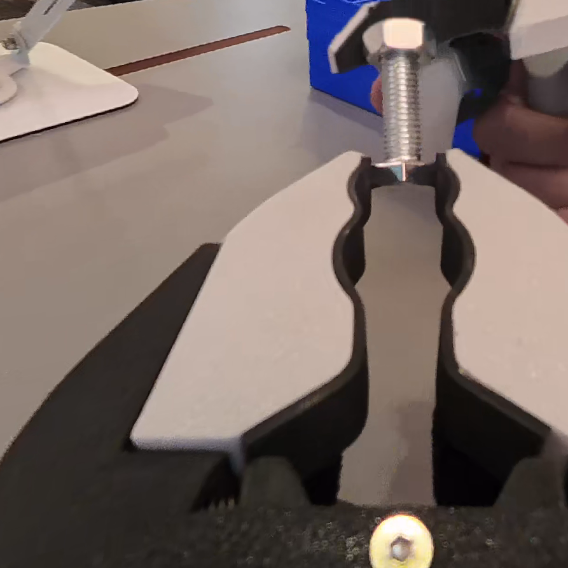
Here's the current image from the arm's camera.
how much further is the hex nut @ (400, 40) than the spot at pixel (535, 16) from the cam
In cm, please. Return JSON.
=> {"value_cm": 2.4}
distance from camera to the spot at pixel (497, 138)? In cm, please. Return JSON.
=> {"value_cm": 19.9}
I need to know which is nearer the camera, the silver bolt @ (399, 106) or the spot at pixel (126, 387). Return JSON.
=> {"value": "spot at pixel (126, 387)"}
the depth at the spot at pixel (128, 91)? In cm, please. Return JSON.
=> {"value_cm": 47.8}
